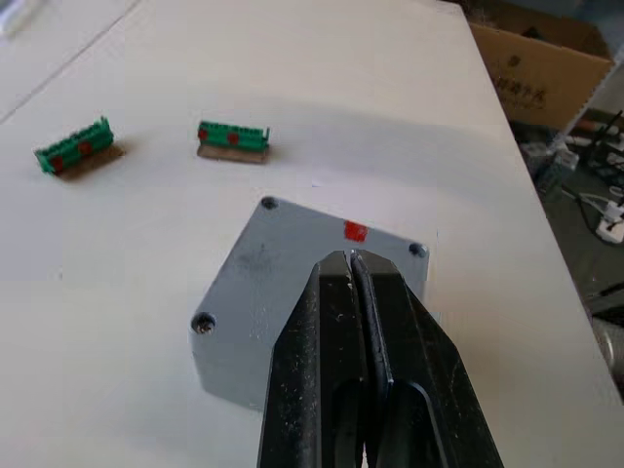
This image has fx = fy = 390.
[request] From where this photo was taken, how far away is the surface at (397, 325)?
[reply] 6.5 cm.
[request] Measure how far the surface at (271, 183) and the surface at (392, 340) are from each other.
[reply] 19.6 cm.
[request] What is the distance between the camera and the surface at (392, 340)?
[reply] 6.3 cm.
[request] Say the depth of the surface at (87, 196).
[reply] 21.8 cm.
[request] Tell me the distance from the viewpoint to the surface at (271, 183).
[reply] 24.9 cm.
[request] Where along the depth axis is the surface at (142, 142), counting from the camera?
[reply] 25.5 cm.
[request] How big is the depth gap between the surface at (140, 137) and the surface at (52, 175)?
[reply] 3.6 cm.
[request] Please compute the straight-line distance between the surface at (140, 137) and the surface at (87, 196).
[reply] 6.0 cm.
